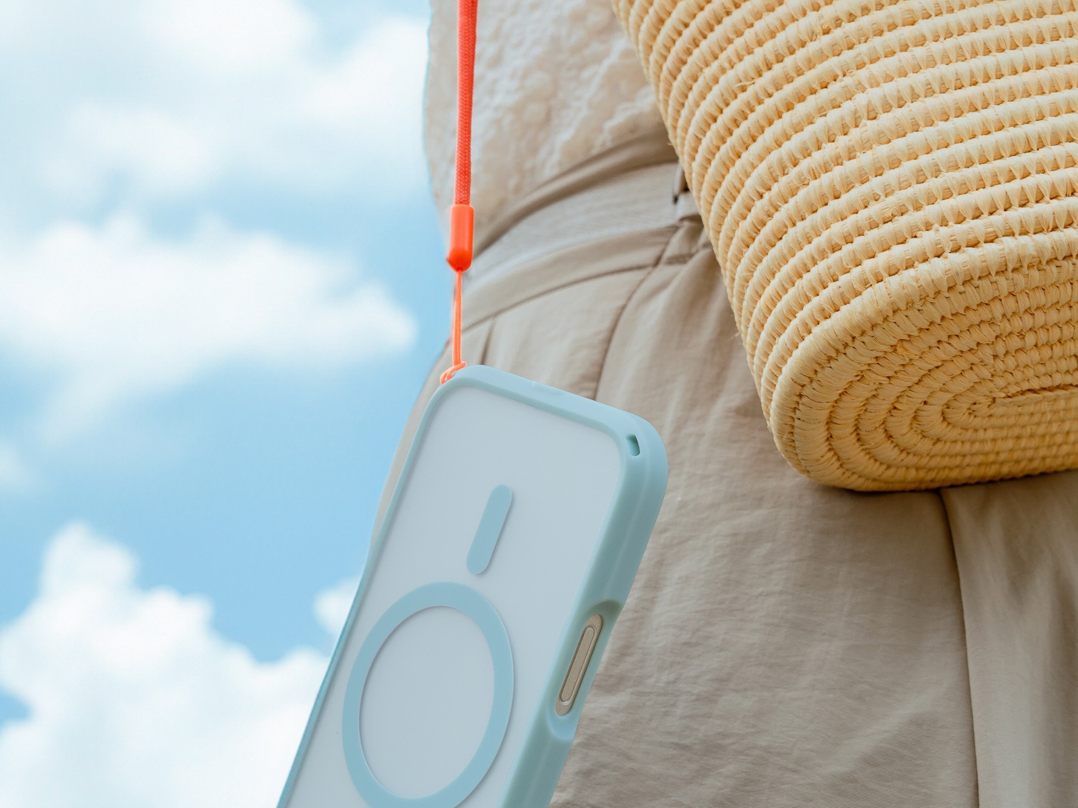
The picture puts the magsafe ring on case seen at column 442, row 701 at a depth of 471 mm.
Measured point to point, the spot at column 769, row 686 and the light blue phone case seen at column 445, row 714 are 87 mm apart.
Between the light blue phone case seen at column 445, row 714 and the spot at column 529, row 46, the greater distance from the camera belongs to the spot at column 529, row 46.
